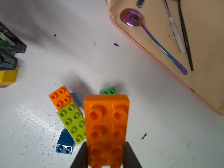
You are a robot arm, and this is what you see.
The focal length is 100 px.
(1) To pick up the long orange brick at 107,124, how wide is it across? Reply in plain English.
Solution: 3 centimeters, roughly.
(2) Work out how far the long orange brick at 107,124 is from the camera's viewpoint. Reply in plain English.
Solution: About 8 centimeters from the camera.
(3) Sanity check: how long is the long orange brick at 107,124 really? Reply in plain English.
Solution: Looks like 6 centimeters.
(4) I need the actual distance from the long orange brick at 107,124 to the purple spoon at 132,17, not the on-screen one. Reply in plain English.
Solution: Estimated: 24 centimeters.
